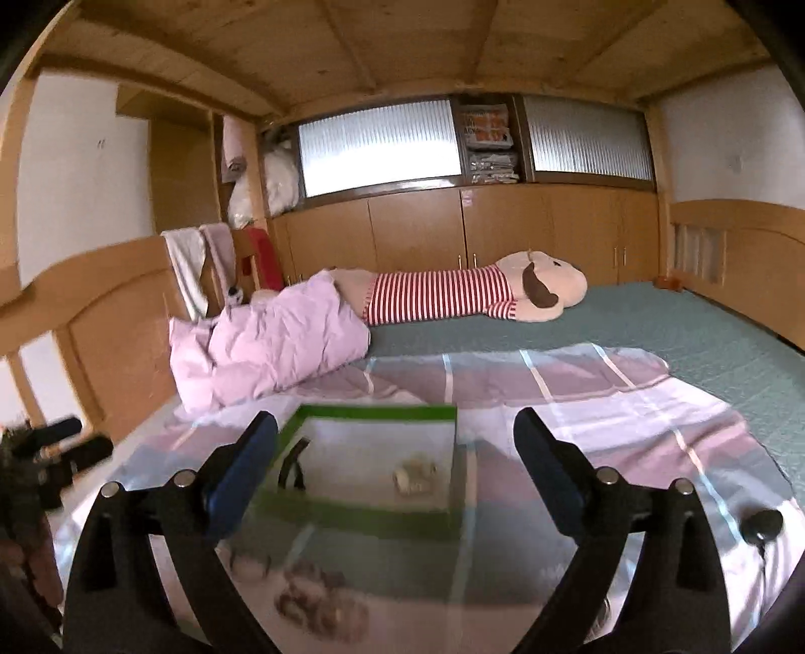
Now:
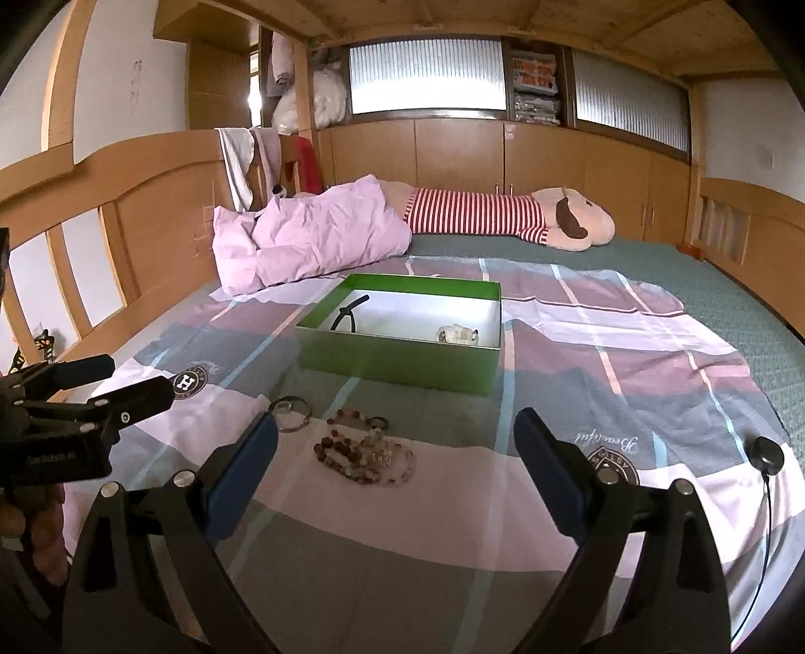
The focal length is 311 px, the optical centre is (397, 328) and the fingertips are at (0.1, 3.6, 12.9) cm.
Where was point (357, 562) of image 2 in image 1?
out of view
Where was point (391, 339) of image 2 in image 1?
[338, 502]
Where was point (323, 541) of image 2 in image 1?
out of view
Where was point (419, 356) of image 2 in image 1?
[369, 515]
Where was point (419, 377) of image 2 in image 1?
[372, 529]
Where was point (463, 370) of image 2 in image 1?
[415, 525]
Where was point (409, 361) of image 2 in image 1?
[359, 519]
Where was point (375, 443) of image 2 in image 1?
[329, 603]
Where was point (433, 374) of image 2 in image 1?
[386, 527]
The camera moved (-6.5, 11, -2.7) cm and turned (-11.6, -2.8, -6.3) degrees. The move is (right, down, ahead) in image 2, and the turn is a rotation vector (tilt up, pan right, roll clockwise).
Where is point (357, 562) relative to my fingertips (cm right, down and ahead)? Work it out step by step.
Match in image 1: out of view, so can't triangulate
Depth ≈ 20.5 cm
Right of the camera ≈ -3.4 cm
Down from the camera ≈ 19.7 cm
Offset = (right, down, depth) - fingertips = (-3.4, 19.7, 20.5) - (0.1, 3.6, 12.9) = (-3.5, 16.1, 7.6) cm
Between the fingers? no
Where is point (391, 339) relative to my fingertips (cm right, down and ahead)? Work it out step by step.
Match in image 1: (338, 502)
Lens distortion: too large to triangulate
Depth ≈ 37.2 cm
Right of the camera = (x - centre x) · depth / focal length = (391 - 397) · 37.2 / 311 = -0.7 cm
Down from the camera = (y - centre y) · depth / focal length = (339 - 328) · 37.2 / 311 = 1.3 cm
Offset = (right, down, depth) - fingertips = (-0.7, 1.3, 37.2) - (0.1, 3.6, 12.9) = (-0.8, -2.3, 24.3) cm
Between the fingers? no
